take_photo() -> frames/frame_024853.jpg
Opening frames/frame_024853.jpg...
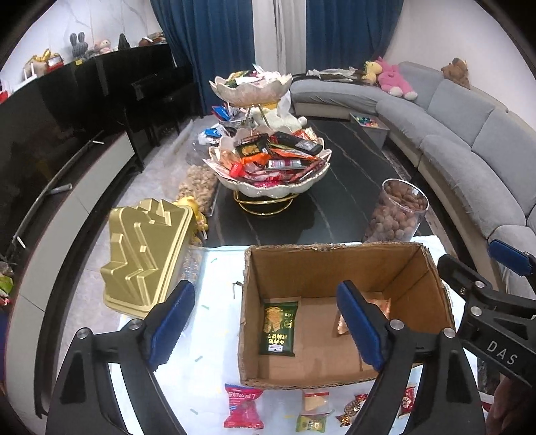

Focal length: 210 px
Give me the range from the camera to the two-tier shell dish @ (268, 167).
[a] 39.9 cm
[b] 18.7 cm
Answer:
[a] 39.9 cm
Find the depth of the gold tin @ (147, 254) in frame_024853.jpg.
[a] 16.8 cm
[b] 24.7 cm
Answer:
[b] 24.7 cm
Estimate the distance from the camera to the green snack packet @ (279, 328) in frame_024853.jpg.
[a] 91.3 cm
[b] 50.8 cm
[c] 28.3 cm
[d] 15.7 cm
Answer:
[c] 28.3 cm
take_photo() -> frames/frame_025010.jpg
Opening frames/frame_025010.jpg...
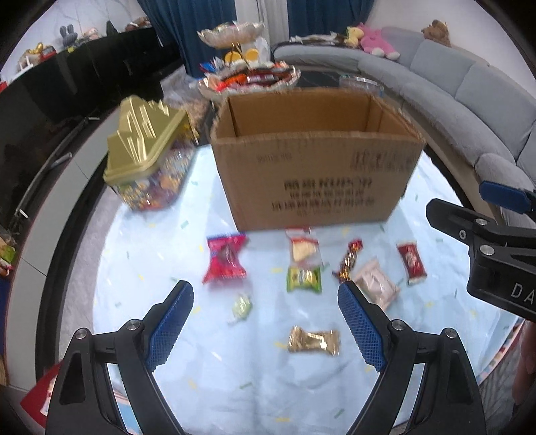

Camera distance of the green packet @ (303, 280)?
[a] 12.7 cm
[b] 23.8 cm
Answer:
[b] 23.8 cm
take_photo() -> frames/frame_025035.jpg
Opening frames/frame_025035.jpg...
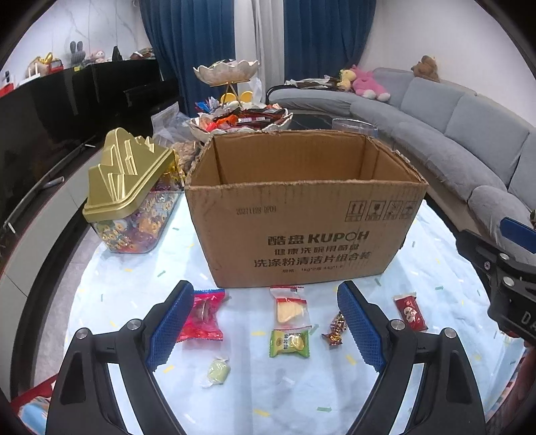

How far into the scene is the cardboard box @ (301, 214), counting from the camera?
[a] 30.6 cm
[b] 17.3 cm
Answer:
[b] 17.3 cm
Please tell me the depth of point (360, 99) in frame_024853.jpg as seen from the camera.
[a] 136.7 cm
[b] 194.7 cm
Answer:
[a] 136.7 cm
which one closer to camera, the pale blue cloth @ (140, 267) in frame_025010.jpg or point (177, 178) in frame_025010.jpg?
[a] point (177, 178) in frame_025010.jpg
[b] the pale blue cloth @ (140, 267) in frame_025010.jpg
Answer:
[b] the pale blue cloth @ (140, 267) in frame_025010.jpg
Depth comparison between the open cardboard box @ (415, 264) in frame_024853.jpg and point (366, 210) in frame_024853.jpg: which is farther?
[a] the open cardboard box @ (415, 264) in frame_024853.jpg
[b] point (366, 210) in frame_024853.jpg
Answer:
[b] point (366, 210) in frame_024853.jpg
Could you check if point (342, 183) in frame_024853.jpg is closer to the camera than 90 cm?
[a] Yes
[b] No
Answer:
[a] Yes
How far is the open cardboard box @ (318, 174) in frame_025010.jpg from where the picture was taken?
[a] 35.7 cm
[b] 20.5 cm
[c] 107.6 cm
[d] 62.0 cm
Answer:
[b] 20.5 cm
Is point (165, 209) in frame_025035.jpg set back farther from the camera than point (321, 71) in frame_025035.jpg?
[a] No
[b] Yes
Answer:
[a] No
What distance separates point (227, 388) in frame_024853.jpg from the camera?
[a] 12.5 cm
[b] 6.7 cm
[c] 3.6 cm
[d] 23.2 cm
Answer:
[d] 23.2 cm
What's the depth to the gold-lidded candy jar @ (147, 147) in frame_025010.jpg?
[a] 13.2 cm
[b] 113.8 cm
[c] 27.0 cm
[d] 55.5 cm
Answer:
[c] 27.0 cm
